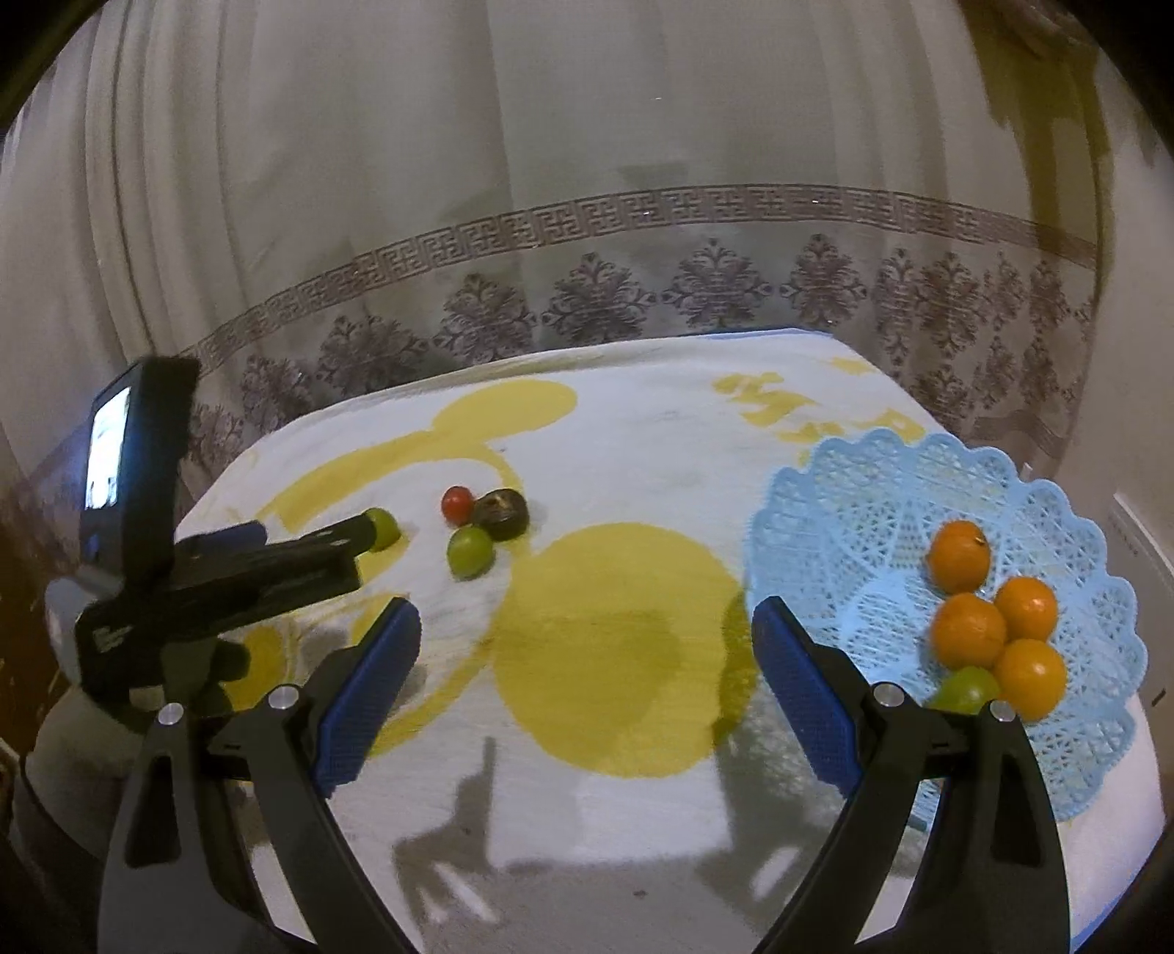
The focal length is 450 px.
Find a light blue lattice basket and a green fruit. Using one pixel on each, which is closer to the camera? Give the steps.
Light blue lattice basket: at (841, 534), depth ≈ 20.4 cm
Green fruit: at (470, 548), depth ≈ 26.2 cm
Depths: 20.4 < 26.2
Closer: light blue lattice basket
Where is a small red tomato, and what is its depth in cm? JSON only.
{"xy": [458, 501], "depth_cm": 30.7}
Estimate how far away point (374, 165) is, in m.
0.410
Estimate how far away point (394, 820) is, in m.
0.149
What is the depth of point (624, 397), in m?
0.413
